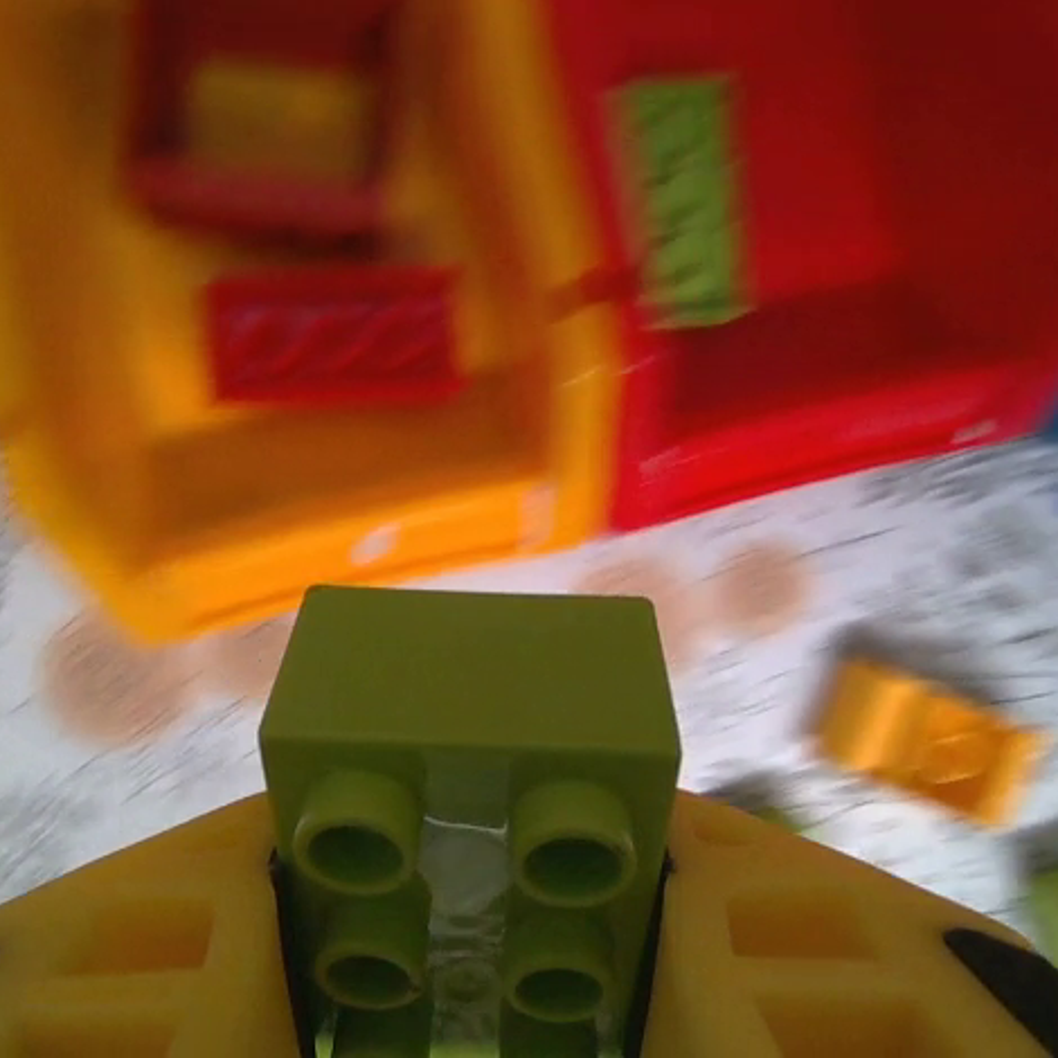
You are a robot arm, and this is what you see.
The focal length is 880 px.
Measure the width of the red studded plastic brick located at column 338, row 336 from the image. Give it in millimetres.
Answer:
33
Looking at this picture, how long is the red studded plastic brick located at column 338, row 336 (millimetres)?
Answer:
61
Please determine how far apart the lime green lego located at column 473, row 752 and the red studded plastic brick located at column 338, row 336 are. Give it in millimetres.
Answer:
171
